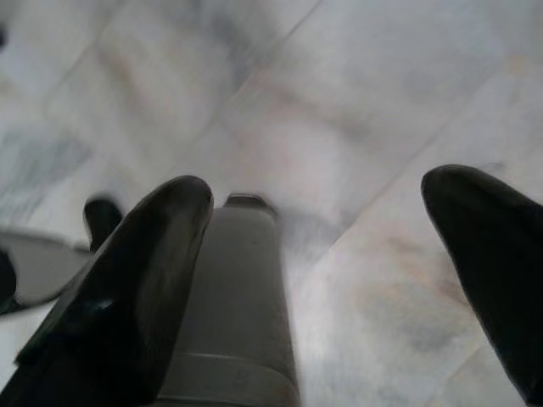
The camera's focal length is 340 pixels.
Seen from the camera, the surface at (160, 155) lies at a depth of 0.631 metres.
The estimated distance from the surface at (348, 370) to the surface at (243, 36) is 0.647 metres.
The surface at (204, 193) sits 0.097 metres from the camera.
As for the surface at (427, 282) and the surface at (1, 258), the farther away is the surface at (427, 282).
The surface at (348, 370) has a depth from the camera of 0.637 metres.
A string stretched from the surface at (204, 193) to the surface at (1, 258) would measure 0.350 metres.
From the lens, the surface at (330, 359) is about 0.638 metres away.
